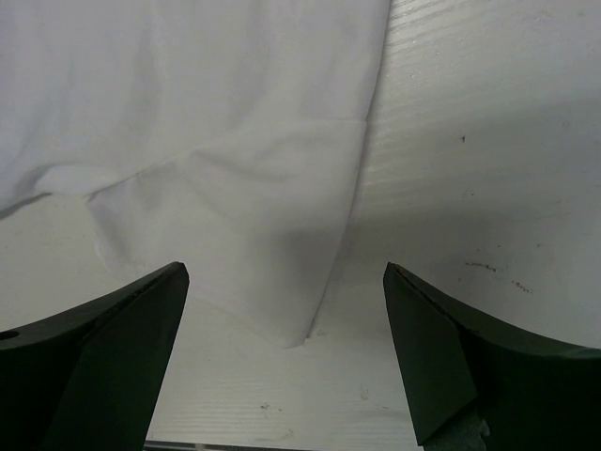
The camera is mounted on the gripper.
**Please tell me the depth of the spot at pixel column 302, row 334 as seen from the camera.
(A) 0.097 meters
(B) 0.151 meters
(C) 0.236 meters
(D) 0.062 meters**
C

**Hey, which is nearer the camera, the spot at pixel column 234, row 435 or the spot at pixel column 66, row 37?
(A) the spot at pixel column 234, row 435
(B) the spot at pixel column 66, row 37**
B

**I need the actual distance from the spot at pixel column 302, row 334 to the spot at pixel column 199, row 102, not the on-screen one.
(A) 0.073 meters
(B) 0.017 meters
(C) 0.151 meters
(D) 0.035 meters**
C

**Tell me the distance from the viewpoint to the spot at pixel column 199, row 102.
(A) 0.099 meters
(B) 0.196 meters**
B

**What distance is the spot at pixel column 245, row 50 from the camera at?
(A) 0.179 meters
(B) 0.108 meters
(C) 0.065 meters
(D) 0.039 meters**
A

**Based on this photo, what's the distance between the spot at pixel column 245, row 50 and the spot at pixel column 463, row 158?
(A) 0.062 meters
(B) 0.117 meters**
B

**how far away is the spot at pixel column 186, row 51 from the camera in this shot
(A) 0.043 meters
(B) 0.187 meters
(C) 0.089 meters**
B

